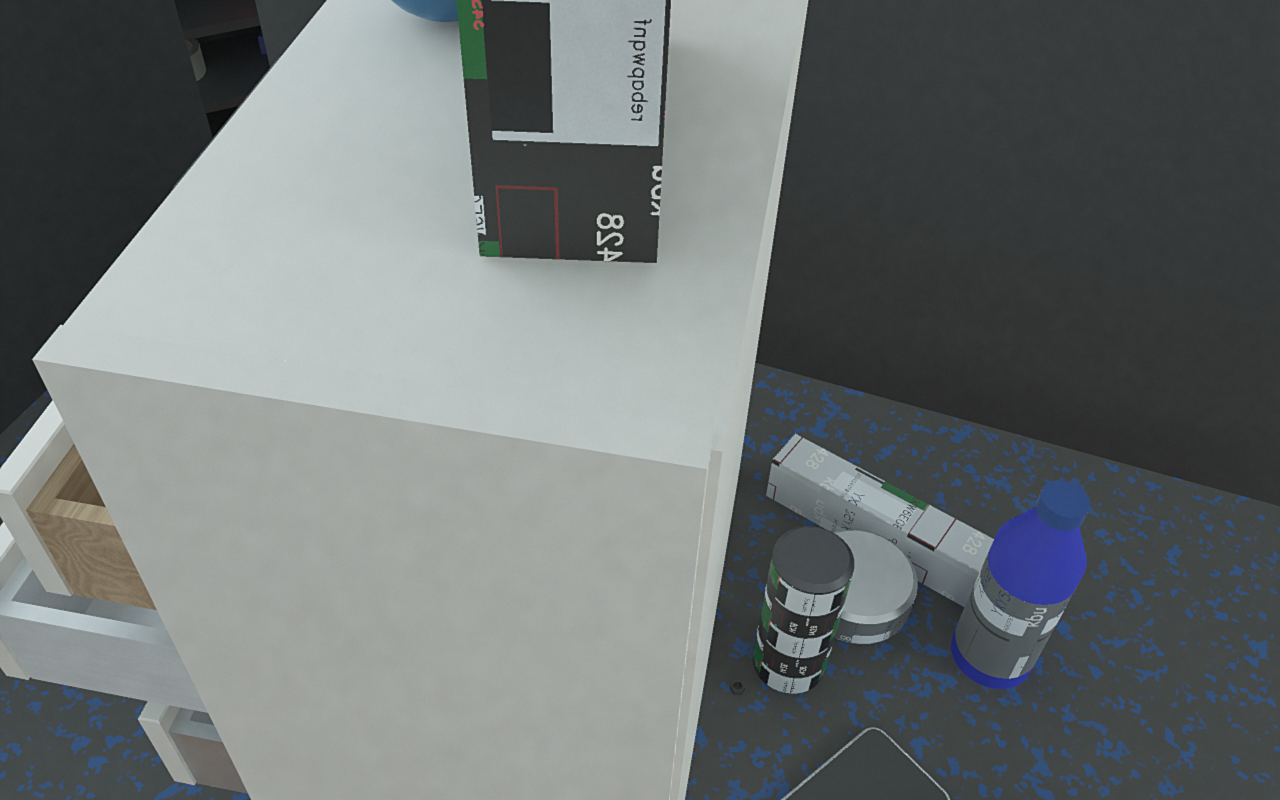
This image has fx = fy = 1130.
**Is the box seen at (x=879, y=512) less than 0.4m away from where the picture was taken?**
No.

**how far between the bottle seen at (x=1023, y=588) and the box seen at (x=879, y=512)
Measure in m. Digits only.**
0.15

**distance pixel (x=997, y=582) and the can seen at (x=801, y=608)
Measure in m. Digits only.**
0.14

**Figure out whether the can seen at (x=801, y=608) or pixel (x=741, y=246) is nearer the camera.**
pixel (x=741, y=246)

